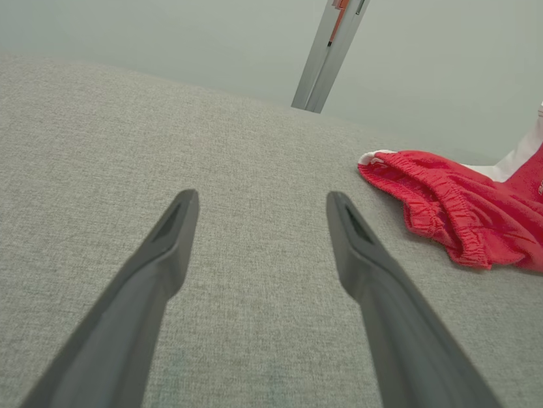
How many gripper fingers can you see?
I can see two gripper fingers.
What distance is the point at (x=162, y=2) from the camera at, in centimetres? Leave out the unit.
57.1
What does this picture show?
It shows my two dark gripper fingers over a grey fabric-like surface, with a bunched red and white cloth item at the right.
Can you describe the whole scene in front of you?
A grey, woven-looking surface fills most of the view, with a pale, plain wall behind it and a silvery post with an orange-red mark standing at the back. A red cloth item with gathered edges and some white parts lies at the right. My two grey gripper fingers reach in from the bottom, open and with nothing between them.
